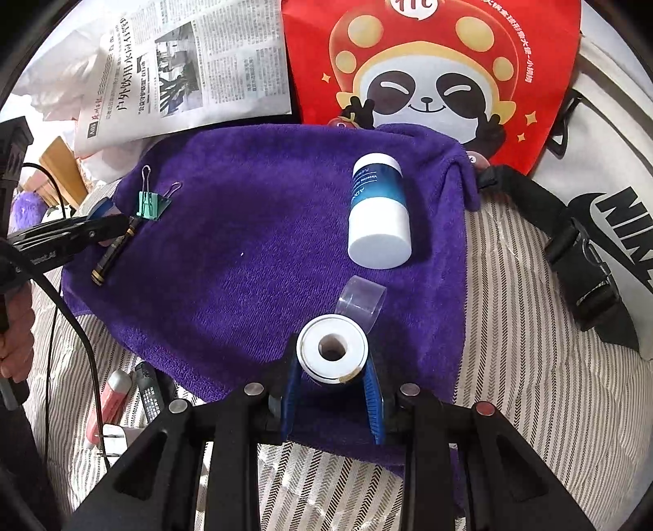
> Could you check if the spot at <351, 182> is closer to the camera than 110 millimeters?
no
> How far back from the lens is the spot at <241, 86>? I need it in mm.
Maybe 172 millimeters.
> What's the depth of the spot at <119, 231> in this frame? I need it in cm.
That's 14.9 centimeters.
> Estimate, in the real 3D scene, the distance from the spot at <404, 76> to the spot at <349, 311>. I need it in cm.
Roughly 17.4 centimeters.
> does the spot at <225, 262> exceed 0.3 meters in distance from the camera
no
